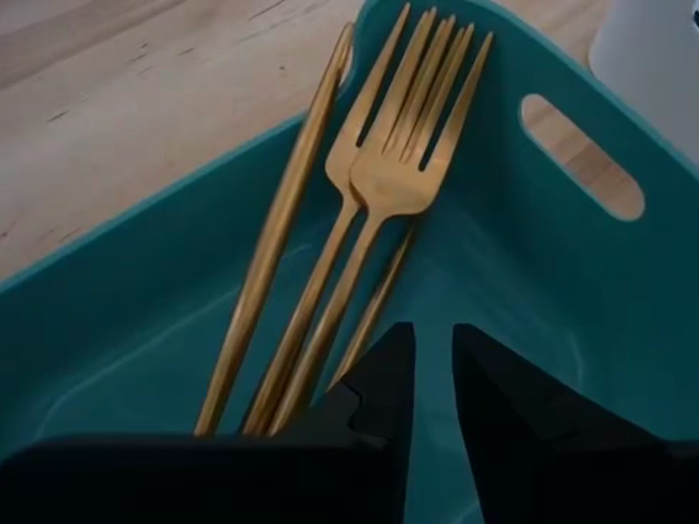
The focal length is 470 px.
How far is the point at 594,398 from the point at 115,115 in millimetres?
217

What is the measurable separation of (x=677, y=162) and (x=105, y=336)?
0.17 metres

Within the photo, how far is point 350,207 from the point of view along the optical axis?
136 millimetres

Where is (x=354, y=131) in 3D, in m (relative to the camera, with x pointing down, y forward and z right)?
(-0.038, 0.140, 0.002)

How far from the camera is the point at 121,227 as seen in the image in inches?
5.33

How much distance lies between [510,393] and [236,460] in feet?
0.15

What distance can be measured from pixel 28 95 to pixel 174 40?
0.210 ft

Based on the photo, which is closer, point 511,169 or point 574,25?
point 511,169

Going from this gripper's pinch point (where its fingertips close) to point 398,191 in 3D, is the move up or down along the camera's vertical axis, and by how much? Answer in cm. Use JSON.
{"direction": "up", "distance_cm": 4.1}

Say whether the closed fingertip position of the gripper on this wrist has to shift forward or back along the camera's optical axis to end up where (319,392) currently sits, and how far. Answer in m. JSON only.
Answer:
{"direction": "forward", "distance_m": 0.046}

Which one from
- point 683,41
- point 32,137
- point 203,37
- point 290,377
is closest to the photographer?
point 290,377

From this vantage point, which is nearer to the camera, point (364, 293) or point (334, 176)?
point (334, 176)

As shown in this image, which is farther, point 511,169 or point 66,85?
point 66,85

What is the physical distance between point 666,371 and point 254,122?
0.18 meters

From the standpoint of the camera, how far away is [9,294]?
0.419 feet

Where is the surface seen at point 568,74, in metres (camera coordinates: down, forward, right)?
(-0.049, 0.119, 0.058)

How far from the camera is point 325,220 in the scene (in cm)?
17.8

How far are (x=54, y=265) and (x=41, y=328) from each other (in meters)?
0.02

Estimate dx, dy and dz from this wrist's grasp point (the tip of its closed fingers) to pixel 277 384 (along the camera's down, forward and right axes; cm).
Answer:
(1.3, 2.0, -4.0)

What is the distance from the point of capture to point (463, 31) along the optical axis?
135 mm

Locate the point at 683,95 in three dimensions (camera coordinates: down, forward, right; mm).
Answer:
(-70, 184, 140)

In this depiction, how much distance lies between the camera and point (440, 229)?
182 millimetres

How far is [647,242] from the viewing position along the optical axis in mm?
118

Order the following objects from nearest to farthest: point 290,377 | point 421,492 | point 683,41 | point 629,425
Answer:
point 629,425 < point 290,377 < point 421,492 < point 683,41

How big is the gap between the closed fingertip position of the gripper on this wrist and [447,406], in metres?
0.06

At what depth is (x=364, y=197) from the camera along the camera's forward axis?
135 millimetres

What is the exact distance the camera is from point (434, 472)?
0.15 metres
